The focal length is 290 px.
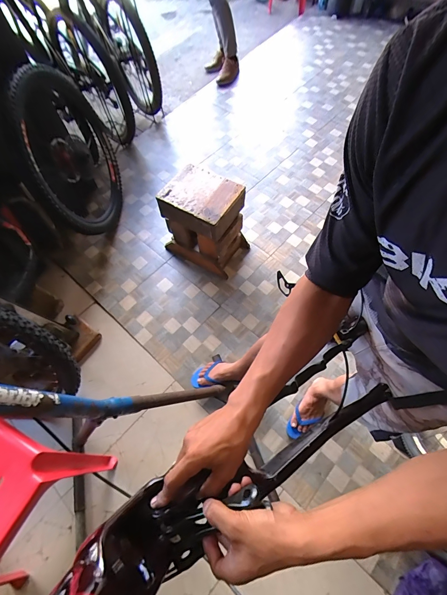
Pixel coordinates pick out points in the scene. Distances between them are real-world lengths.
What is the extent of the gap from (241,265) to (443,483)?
132.7cm

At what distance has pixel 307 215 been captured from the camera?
171.3cm

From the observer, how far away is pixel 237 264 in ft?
5.18

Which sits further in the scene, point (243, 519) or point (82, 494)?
point (82, 494)

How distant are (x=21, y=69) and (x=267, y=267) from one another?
137.1 cm

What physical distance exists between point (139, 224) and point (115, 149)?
2.551 feet

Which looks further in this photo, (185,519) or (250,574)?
(185,519)

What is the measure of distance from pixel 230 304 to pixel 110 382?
0.67 metres

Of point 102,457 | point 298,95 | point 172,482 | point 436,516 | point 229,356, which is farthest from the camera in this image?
point 298,95

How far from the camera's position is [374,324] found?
1.868 ft

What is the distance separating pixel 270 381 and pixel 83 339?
1.22m

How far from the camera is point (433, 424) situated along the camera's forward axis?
56.4cm

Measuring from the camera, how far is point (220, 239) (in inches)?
51.99

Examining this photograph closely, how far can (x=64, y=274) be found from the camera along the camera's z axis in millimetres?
1620

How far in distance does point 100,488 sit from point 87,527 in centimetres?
12.4

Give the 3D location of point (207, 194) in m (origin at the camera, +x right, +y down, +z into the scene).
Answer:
(-0.070, -0.445, 1.260)

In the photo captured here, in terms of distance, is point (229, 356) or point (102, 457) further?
point (229, 356)

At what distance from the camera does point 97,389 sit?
1.30 m

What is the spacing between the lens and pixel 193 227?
4.009 feet

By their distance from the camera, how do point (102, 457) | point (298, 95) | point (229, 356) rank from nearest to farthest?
point (102, 457)
point (229, 356)
point (298, 95)

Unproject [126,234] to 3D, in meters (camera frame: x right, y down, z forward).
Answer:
(-0.565, -0.364, 1.701)

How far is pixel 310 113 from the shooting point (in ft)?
7.06

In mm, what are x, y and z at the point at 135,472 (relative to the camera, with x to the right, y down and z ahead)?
(-344, 683, 1145)
